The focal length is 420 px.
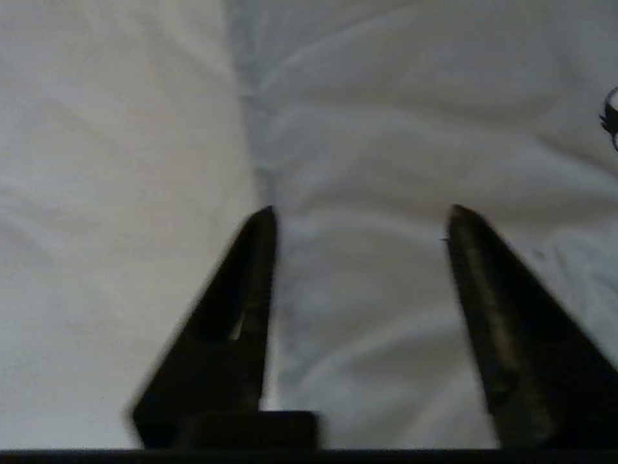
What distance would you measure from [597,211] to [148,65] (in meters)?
0.366

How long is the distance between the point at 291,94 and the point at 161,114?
7.05 inches

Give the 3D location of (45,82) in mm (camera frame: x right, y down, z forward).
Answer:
(-226, -129, 373)

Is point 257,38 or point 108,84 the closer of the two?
point 257,38

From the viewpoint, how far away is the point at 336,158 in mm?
228

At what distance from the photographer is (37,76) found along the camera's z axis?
14.71 inches

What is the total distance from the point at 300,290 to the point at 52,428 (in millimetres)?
246

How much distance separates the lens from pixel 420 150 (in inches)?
8.23

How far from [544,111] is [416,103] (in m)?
0.066

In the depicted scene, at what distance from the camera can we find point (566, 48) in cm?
22.2

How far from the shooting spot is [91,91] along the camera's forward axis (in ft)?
1.227

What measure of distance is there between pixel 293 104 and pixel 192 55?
0.193 m

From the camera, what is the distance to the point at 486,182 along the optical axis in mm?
199

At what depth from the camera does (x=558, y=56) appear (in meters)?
0.219

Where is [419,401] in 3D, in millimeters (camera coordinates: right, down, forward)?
(56, 85, 206)

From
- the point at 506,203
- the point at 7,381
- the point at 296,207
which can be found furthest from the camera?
the point at 7,381

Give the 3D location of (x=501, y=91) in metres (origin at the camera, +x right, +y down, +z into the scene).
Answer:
(0.099, -0.072, 0.209)

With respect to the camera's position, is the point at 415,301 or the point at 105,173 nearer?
the point at 415,301

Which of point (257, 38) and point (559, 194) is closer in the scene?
point (559, 194)

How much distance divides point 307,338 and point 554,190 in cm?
14.8

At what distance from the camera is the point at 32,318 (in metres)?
0.343

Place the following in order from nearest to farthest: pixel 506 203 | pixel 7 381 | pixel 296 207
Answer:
pixel 506 203 < pixel 296 207 < pixel 7 381

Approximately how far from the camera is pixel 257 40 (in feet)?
0.855
